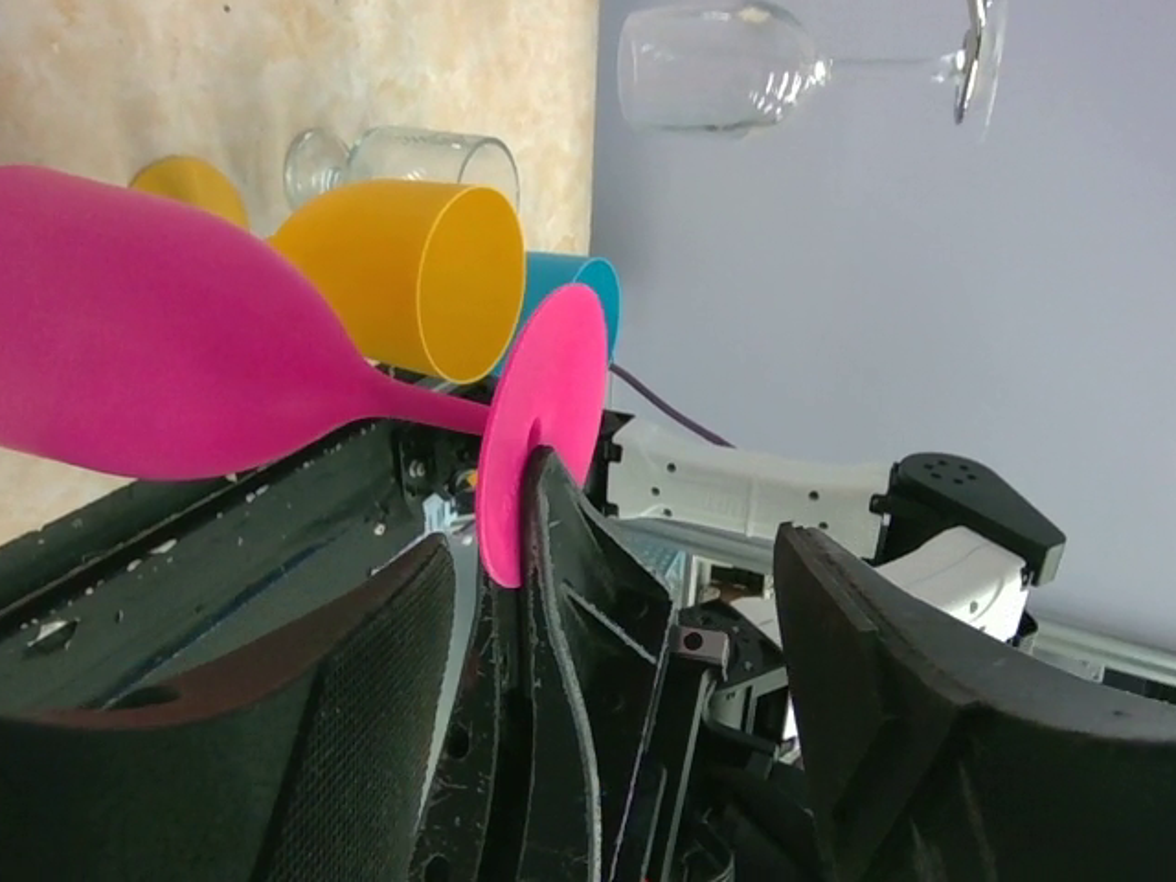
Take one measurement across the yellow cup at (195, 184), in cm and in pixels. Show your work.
True span ≈ 4.8 cm
Opposite edges: (147, 167), (240, 200)
Span in pixels = sqrt((240 - 147)^2 + (200 - 167)^2) = 99 px
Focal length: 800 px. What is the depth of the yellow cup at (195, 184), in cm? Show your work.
Depth = focal length * true span / span in pixels = 800 * 4.8 / 99 = 38.8 cm
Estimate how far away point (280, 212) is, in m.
0.438
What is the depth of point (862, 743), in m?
0.094
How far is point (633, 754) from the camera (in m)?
0.220
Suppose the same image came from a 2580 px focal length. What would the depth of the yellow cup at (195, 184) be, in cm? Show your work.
Depth = focal length * true span / span in pixels = 2580 * 4.8 / 99 = 125.1 cm
